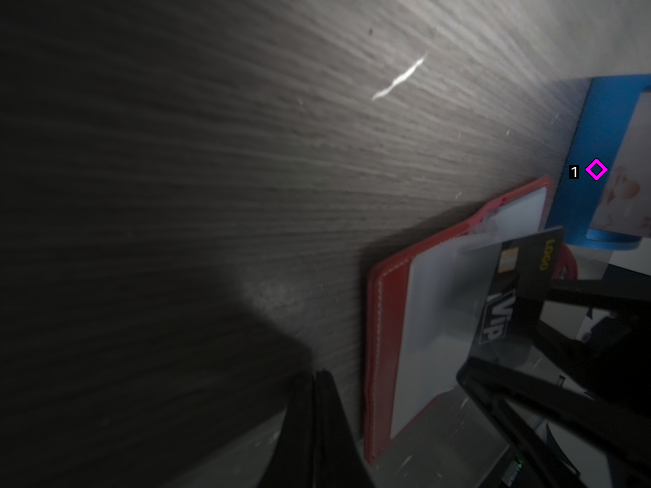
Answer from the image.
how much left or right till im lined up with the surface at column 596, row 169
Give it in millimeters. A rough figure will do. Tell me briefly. From here, 194 mm right.
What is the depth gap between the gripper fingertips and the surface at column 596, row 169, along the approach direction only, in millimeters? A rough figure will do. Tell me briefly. 116 mm or so.
